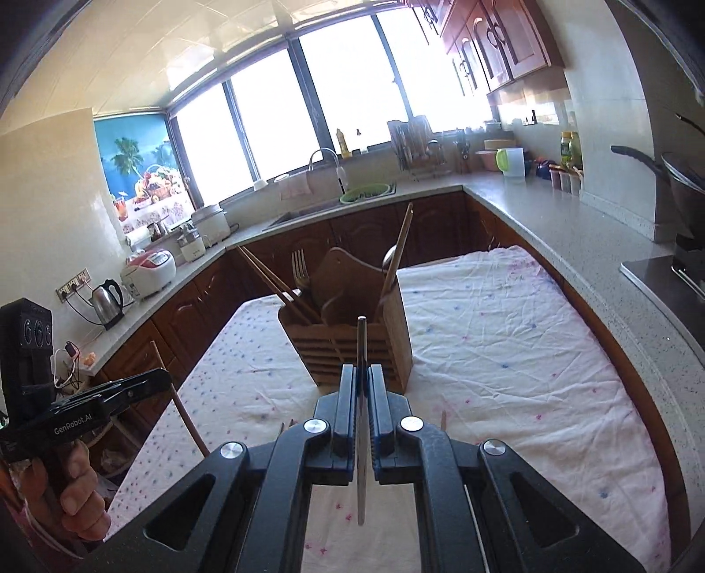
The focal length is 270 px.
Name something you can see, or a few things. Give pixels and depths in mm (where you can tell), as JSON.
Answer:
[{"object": "grey counter", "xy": [573, 228], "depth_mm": 481}, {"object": "thin metal chopstick", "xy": [362, 348]}, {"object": "sink", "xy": [336, 201]}]

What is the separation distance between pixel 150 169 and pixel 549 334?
2621 mm

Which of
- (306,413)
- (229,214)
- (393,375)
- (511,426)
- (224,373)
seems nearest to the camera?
(511,426)

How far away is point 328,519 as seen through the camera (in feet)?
0.709

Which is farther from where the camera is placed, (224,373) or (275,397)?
(224,373)

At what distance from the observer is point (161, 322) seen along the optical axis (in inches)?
40.56

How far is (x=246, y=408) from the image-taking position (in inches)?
15.43

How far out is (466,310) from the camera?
45.3 cm

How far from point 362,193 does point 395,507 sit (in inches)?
61.13

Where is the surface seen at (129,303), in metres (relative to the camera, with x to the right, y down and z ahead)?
(-1.374, 0.007, 1.201)

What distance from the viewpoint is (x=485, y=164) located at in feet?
4.548

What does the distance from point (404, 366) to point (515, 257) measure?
40.5cm

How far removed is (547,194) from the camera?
2.478ft

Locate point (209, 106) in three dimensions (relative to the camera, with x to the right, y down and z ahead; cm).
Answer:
(-131.7, -173.1, 165.7)

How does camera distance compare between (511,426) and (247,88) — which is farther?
(247,88)

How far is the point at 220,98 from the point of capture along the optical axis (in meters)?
1.617

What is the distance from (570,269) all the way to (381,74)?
6.418ft

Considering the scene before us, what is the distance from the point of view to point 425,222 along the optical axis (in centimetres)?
131.3
